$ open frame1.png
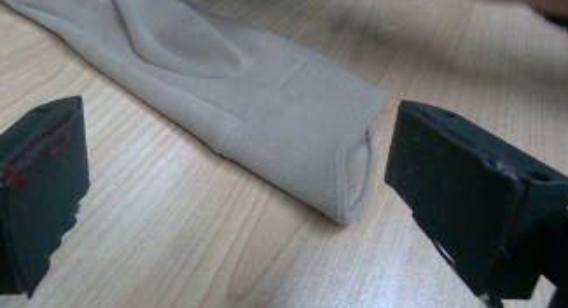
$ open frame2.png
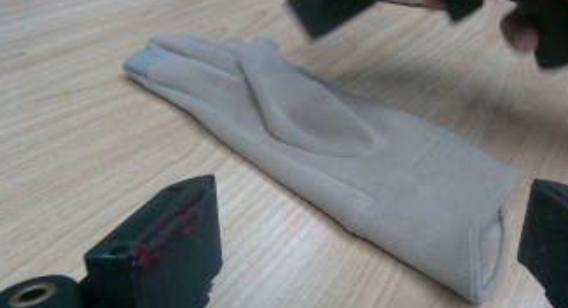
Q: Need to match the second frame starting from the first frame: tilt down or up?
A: up
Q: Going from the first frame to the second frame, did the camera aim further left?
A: yes
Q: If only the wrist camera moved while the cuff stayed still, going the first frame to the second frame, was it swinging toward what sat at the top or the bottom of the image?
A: the top
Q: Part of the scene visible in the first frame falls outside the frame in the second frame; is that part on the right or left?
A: right
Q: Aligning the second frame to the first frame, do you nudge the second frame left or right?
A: left
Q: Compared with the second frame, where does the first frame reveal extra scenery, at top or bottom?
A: bottom
